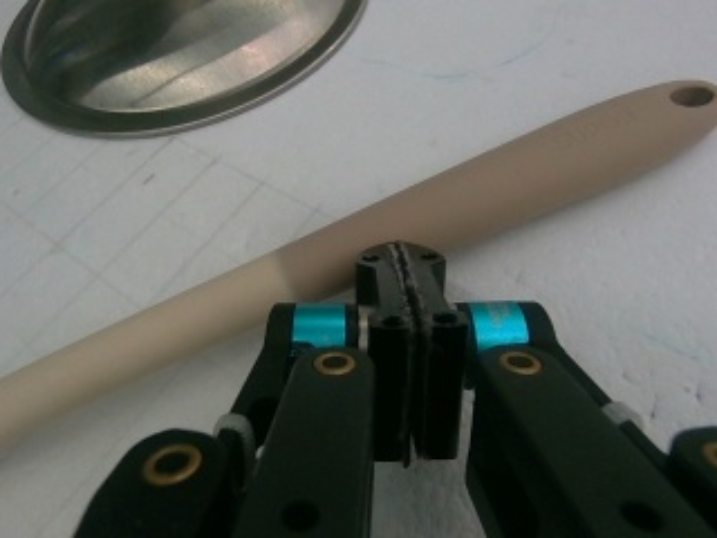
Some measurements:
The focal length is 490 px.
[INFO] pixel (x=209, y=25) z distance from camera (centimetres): 16.6
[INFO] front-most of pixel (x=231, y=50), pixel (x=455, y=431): pixel (x=455, y=431)
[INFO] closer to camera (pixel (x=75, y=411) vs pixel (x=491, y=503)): pixel (x=491, y=503)
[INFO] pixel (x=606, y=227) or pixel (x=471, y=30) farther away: pixel (x=471, y=30)
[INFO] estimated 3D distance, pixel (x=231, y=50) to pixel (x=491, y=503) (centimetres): 15.5
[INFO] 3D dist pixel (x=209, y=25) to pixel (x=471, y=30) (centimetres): 9.0
